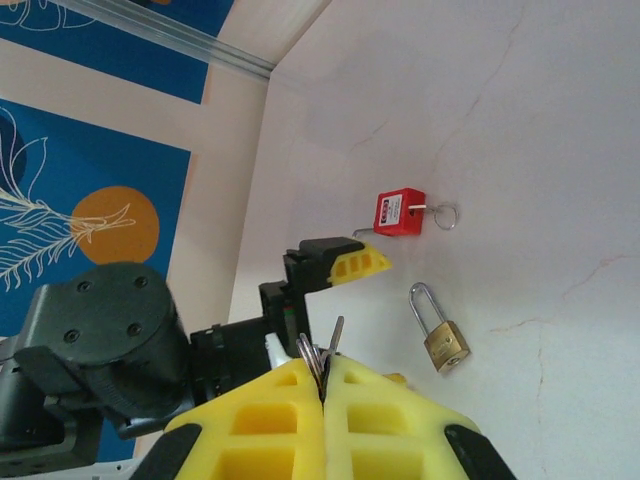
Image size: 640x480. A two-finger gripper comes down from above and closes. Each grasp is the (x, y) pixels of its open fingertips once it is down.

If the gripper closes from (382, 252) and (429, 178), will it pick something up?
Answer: Yes

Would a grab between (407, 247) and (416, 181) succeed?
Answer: Yes

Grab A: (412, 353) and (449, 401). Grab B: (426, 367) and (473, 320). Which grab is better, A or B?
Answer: B

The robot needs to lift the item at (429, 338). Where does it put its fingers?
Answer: [[428, 365], [471, 325]]

